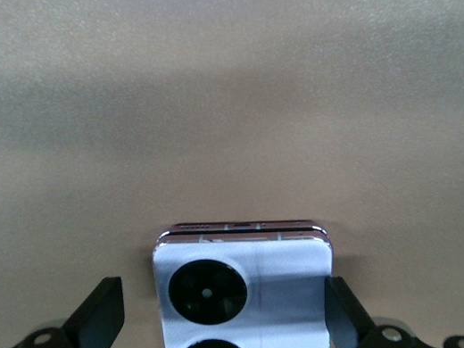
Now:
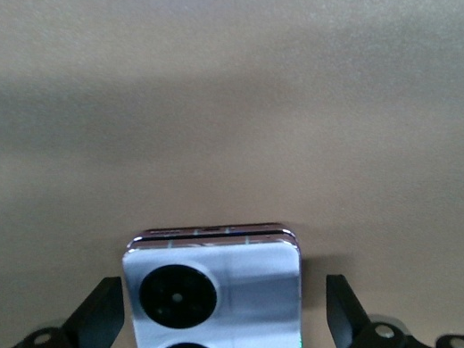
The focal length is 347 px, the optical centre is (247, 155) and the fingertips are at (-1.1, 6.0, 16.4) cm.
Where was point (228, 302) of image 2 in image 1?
[257, 299]
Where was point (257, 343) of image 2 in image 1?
[285, 341]
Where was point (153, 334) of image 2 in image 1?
[181, 329]
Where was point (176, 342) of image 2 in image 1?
[203, 338]
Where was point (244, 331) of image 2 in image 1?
[272, 329]
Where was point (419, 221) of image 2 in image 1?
[456, 223]
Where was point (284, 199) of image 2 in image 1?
[315, 196]
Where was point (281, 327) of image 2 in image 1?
[310, 326]
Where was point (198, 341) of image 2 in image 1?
[226, 338]
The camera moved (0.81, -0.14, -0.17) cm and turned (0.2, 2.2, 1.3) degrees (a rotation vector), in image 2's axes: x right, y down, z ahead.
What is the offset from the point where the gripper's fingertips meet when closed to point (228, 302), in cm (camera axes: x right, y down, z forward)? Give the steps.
Match in image 1: (257, 299)
Lens distortion: small
Corrected for the turn = (257, 299) rotated by (-0.2, -2.2, -1.3) degrees = (247, 300)
Parallax in x = 247 − 228 = 19 px
Pixels from centre = 247 − 247 = 0 px
Depth = (focal length × move right − pixels from centre × move ahead) ÷ parallax = (347 × 0.81 − 0 × (-0.17)) ÷ 19 = (281.07 − 0) ÷ 19 = 281.07 ÷ 19 = 14.8 cm
Right of the camera = (x − centre x) × depth ÷ focal length = (228 − 247) × 14.8 ÷ 347 = -0.8 cm
Down from the camera = (y − centre y) × depth ÷ focal length = (302 − 155) × 14.8 ÷ 347 = 6.3 cm
Offset = (right, down, depth) − fingertips = (-0.8, 6.3, 14.8) − (-1.1, 6.0, 16.4) = (0.3, 0.3, -1.6) cm
Between the fingers? yes
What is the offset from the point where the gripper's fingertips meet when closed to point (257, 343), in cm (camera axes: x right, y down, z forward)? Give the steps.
Match in image 1: (285, 341)
Lens distortion: small
Corrected for the turn = (285, 341) rotated by (-0.2, -2.2, -1.3) degrees = (276, 341)
Parallax in x = 276 − 257 = 19 px
Pixels from centre = 276 − 247 = 29 px
Depth = (focal length × move right − pixels from centre × move ahead) ÷ parallax = (347 × 0.81 − 29 × (-0.17)) ÷ 19 = (281.07 − (-4.93)) ÷ 19 = 286 ÷ 19 = 15.1 cm
Right of the camera = (x − centre x) × depth ÷ focal length = (257 − 247) × 15.1 ÷ 347 = 0.4 cm
Down from the camera = (y − centre y) × depth ÷ focal length = (343 − 155) × 15.1 ÷ 347 = 8.2 cm
Offset = (right, down, depth) − fingertips = (0.4, 8.2, 15.1) − (-1.1, 6.0, 16.4) = (1.5, 2.2, -1.3) cm
Between the fingers? no
